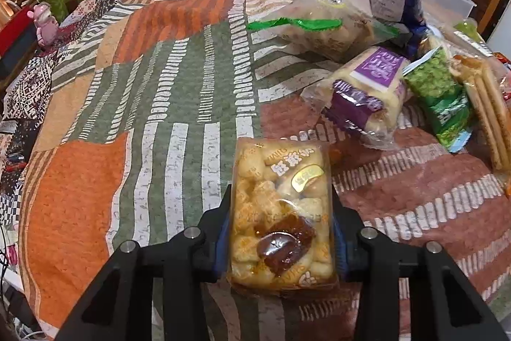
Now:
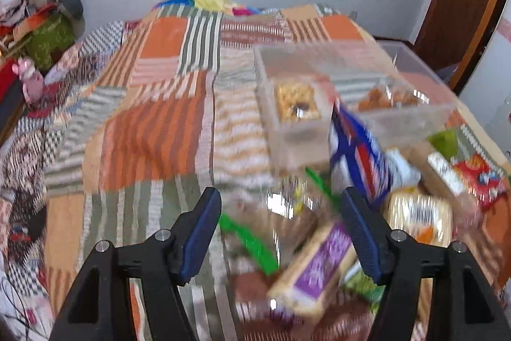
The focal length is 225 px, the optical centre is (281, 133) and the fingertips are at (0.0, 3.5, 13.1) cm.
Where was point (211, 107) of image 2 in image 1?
out of view
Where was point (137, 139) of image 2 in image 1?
[165, 12]
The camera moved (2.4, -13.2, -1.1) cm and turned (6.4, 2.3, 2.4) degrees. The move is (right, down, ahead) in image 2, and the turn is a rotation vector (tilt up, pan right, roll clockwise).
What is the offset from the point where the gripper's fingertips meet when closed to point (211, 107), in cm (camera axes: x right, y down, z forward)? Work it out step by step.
Same point in image 1: out of view, so can't triangulate
Estimated depth ≈ 31.6 cm
Right of the camera ≈ -10.2 cm
Down from the camera ≈ -3.7 cm
Offset = (right, down, depth) − fingertips = (-10.2, -3.7, 31.6) − (0.0, 3.5, 13.1) = (-10.2, -7.2, 18.5) cm
Between the fingers? no
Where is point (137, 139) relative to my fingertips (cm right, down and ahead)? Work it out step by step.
Same point in image 1: (165, 12)
Lens distortion: too large to triangulate
Estimated depth ≈ 25.3 cm
Right of the camera ≈ -19.1 cm
Down from the camera ≈ 0.9 cm
Offset = (right, down, depth) − fingertips = (-19.1, 0.9, 25.3) − (0.0, 3.5, 13.1) = (-19.1, -2.6, 12.2) cm
Between the fingers? no
